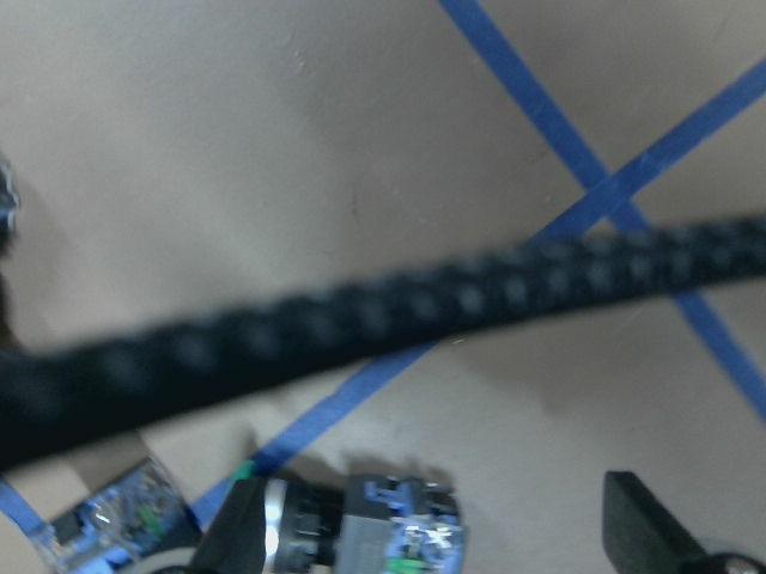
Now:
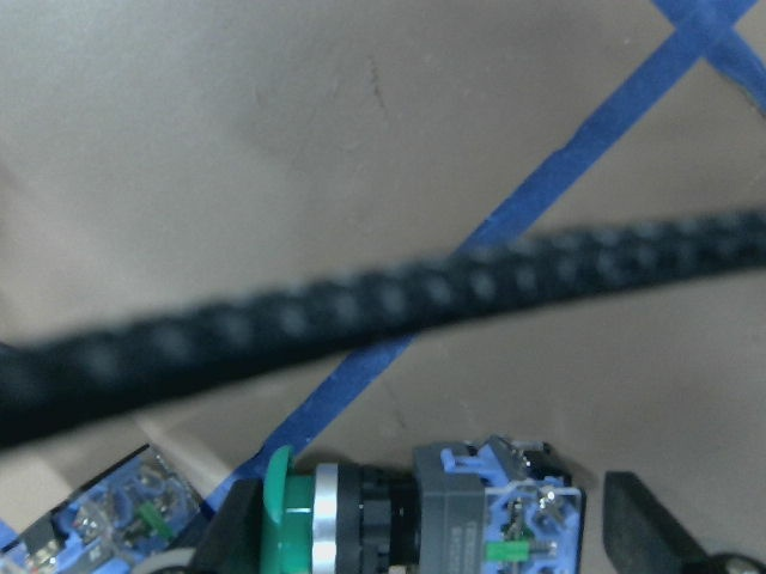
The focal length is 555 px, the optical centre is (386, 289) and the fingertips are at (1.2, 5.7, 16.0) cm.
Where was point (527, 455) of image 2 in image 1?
[432, 494]
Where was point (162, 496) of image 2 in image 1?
[156, 501]
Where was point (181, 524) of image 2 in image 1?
[169, 524]
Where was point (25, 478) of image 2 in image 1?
[53, 478]
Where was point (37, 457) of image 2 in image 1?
[64, 461]
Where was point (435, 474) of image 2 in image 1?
[358, 499]
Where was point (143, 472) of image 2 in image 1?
[144, 481]
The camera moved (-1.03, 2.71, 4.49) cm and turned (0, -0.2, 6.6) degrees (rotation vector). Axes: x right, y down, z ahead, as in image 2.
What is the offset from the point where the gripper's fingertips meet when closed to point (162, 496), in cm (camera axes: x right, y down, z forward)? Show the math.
In image 1: (156, 501)
Lens distortion: small
Without the rotation = (156, 501) rotated by (0, 0.2, -6.6) degrees = (184, 526)
Shift in y = 526 - 496 = 30 px
Pixels from centre = 526 - 289 = 237 px
Depth = (focal length × move down - pixels from centre × move ahead) / shift = (555 × 2.71 - 237 × 4.49) / 30 = (1504.05 - 1064.13) / 30 = 439.92 / 30 = 14.7 cm
Right of the camera = (x - centre x) × depth / focal length = (162 - 386) × 14.7 / 555 = -5.9 cm
Down from the camera = (y - centre y) × depth / focal length = (496 - 289) × 14.7 / 555 = 5.5 cm
From the fingertips = (right, down, depth) - fingertips = (-5.9, 5.5, 14.7) - (1.2, 5.7, 16.0) = (-7.1, -0.2, -1.3) cm
Would the fingertips close on that exact spot? no
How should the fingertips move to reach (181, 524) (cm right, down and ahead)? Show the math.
In image 1: (169, 524)
Lens distortion: small
Without the rotation = (169, 524) rotated by (0, 0.2, -6.6) degrees = (200, 547)
Shift in y = 547 - 524 = 23 px
Pixels from centre = 547 - 289 = 258 px
Depth = (focal length × move down - pixels from centre × move ahead) / shift = (555 × 2.71 - 258 × 4.49) / 23 = (1504.05 - 1158.42) / 23 = 345.63 / 23 = 15.0 cm
Right of the camera = (x - centre x) × depth / focal length = (181 - 386) × 15.0 / 555 = -5.5 cm
Down from the camera = (y - centre y) × depth / focal length = (524 - 289) × 15.0 / 555 = 6.4 cm
From the fingertips = (right, down, depth) - fingertips = (-5.5, 6.4, 15.0) - (1.2, 5.7, 16.0) = (-6.7, 0.7, -1.0) cm
Would the fingertips close on that exact spot? no
